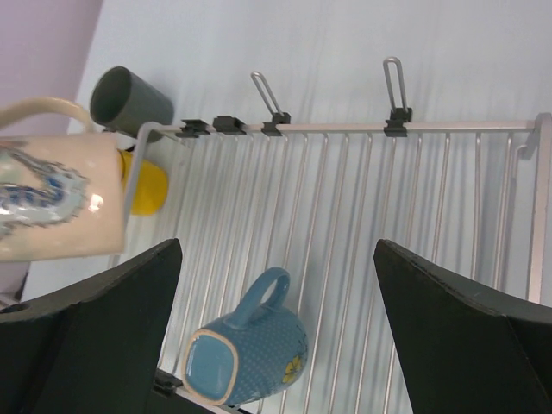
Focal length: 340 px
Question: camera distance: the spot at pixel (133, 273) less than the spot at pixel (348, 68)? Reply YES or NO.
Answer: YES

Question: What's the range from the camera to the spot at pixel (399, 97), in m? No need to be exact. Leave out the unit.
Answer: 0.37

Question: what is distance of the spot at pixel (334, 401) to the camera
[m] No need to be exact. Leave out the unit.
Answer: 0.34

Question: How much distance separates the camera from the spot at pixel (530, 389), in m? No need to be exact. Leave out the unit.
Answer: 0.06

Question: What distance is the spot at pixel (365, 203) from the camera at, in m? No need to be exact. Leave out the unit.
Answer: 0.37

